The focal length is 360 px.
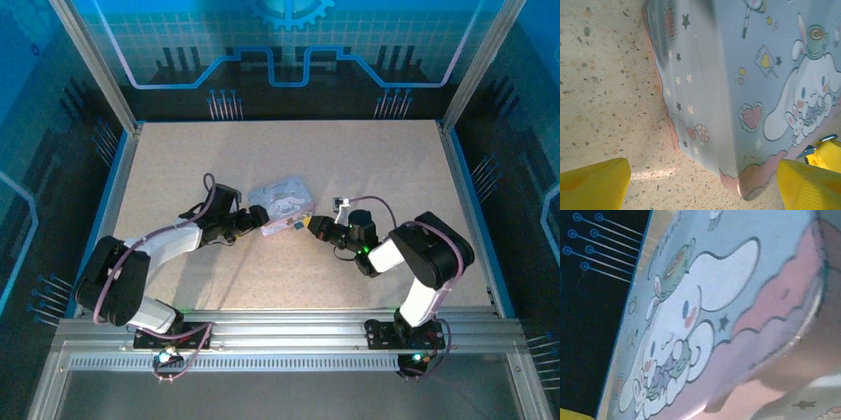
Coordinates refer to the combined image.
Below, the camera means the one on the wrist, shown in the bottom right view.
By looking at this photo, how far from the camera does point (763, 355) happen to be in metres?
0.080

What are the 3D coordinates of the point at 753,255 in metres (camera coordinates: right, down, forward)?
(0.015, -0.016, 0.100)

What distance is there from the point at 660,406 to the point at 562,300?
65.2cm

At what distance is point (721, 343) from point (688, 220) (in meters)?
0.089

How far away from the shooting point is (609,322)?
76.0 cm

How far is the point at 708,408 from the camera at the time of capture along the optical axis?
0.101 m

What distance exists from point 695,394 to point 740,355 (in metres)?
0.025

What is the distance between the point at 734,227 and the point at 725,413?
6.0 centimetres

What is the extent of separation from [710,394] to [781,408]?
2.3 cm

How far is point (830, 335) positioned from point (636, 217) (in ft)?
2.614

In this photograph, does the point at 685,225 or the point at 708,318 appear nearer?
the point at 708,318

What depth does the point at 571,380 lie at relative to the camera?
708mm

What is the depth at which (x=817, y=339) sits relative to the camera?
7.4 cm

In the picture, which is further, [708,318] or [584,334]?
[584,334]

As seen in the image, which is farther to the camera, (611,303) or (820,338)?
(611,303)

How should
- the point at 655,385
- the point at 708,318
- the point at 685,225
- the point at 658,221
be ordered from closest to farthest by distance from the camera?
1. the point at 708,318
2. the point at 655,385
3. the point at 685,225
4. the point at 658,221

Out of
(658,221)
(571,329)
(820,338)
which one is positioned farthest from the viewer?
(571,329)

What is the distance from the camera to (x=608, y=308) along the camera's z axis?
2.506 feet

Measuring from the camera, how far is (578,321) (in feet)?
2.406

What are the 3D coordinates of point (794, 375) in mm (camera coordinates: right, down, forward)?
(23, 14, 83)

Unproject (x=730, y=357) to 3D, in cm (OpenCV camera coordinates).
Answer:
(0.8, 1.1, 9.4)

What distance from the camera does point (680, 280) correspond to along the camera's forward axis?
0.156 meters

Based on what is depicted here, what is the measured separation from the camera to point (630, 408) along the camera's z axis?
0.551 ft
